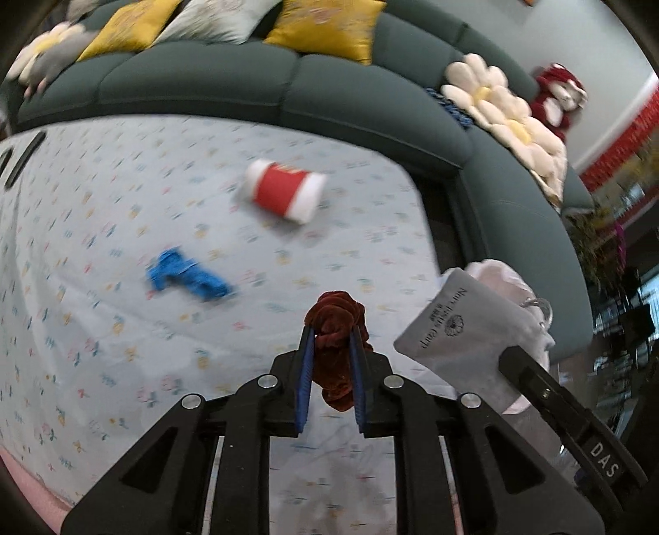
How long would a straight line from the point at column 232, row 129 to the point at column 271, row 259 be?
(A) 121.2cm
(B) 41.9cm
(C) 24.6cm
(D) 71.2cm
C
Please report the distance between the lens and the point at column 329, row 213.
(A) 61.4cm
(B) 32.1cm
B
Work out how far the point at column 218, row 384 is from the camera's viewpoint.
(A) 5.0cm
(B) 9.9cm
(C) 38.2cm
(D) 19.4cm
D
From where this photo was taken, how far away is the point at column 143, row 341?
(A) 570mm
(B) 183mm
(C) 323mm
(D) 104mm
B
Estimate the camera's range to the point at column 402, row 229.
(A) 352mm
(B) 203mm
A
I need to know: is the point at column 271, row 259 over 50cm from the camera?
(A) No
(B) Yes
A
